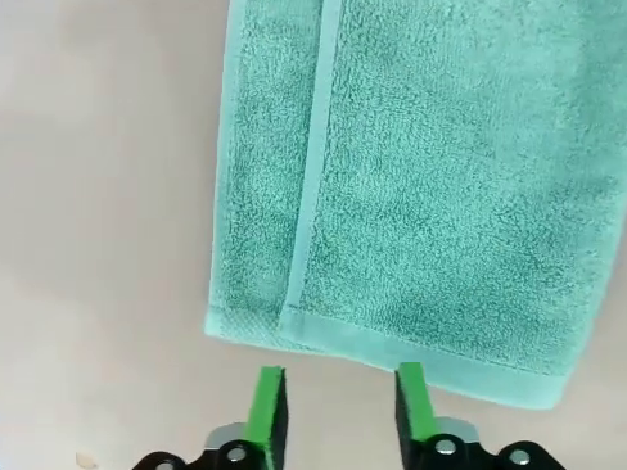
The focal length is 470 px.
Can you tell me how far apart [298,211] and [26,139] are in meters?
0.156

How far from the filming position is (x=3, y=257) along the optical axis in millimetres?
240

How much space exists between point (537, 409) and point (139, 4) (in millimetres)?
298

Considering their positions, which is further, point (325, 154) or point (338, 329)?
point (338, 329)

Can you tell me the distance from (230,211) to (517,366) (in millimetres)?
167

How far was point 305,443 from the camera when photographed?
0.252m

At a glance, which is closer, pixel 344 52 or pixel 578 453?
pixel 344 52

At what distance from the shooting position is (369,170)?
0.204 m

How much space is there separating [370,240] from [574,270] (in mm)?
104

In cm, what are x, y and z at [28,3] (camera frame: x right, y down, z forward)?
(-15.4, -12.7, 19.7)

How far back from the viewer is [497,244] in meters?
0.207

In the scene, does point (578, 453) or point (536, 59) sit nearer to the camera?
point (536, 59)

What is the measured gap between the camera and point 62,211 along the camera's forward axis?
227 millimetres

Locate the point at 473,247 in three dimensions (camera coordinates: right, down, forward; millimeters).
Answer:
(74, 5, 208)

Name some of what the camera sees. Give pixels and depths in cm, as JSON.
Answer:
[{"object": "towel", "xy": [446, 168], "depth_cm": 20.0}]

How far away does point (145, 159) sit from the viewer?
21.4 centimetres

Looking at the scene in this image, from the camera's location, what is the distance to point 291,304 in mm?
225

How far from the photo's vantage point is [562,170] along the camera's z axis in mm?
193
